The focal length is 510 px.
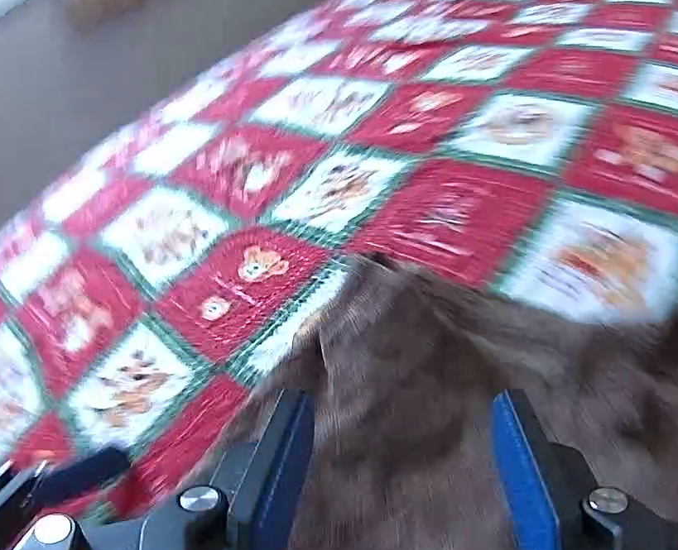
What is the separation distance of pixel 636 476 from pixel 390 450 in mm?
93

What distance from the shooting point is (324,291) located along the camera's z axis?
28.4 cm

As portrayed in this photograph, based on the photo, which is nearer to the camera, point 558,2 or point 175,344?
point 175,344

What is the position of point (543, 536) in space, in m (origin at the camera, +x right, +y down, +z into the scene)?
(0.033, 0.045, 0.073)

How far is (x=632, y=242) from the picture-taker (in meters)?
0.227

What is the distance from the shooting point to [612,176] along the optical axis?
10.32 inches

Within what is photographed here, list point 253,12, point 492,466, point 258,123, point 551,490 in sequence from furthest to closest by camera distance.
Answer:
point 253,12 → point 258,123 → point 492,466 → point 551,490

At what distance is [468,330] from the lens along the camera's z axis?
8.51 inches

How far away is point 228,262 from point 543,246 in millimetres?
201

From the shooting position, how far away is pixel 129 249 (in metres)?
0.396

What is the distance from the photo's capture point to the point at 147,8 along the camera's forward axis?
4.019 ft

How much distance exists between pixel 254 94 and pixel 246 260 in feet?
0.949

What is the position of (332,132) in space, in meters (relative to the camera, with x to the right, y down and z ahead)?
(-0.007, -0.120, 0.418)

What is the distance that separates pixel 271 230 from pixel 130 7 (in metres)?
1.225

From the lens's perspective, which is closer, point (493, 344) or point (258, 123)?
point (493, 344)

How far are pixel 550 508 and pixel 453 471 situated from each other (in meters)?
0.104

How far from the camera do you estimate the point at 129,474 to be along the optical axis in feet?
0.775

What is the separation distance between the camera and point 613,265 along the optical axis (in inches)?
8.77

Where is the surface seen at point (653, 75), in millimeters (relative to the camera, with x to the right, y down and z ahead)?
(241, -158, 320)

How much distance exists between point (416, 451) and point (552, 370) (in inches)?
2.48

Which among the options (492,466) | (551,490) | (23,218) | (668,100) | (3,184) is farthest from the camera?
(3,184)

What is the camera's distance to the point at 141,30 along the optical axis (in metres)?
1.242

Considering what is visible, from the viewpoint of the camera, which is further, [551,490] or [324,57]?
[324,57]
